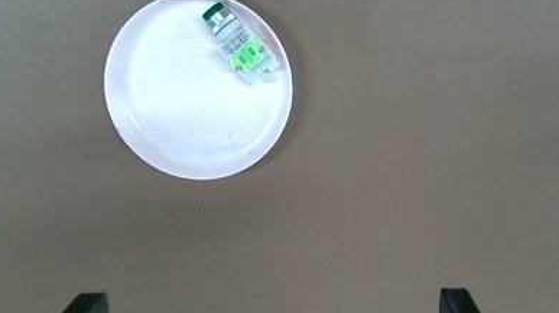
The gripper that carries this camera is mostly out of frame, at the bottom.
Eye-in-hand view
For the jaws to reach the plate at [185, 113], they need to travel 119 mm left, 5 mm up and 401 mm forward.
